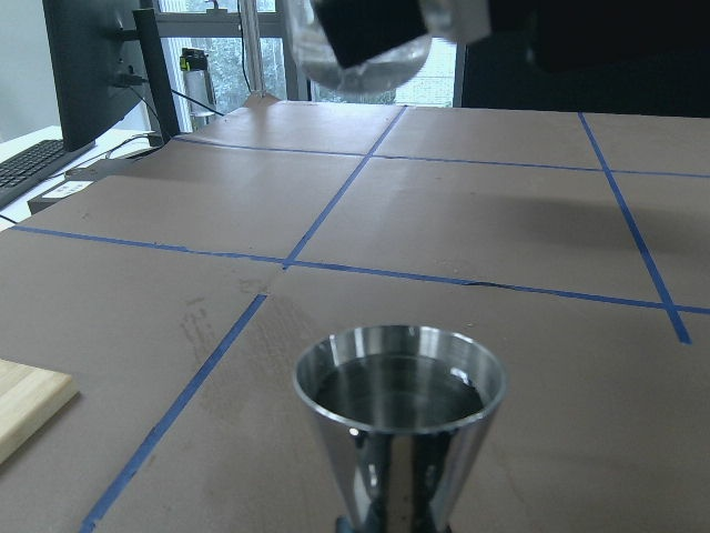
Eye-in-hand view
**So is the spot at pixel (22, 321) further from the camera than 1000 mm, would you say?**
no

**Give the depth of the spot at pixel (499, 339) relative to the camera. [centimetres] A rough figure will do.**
47 cm.

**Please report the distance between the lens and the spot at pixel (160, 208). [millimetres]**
Approximately 741 mm.

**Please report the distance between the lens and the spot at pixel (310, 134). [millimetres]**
Around 1052 mm.

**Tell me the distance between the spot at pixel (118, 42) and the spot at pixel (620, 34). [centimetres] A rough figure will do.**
That's roughly 110 cm.

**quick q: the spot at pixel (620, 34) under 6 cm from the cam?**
no

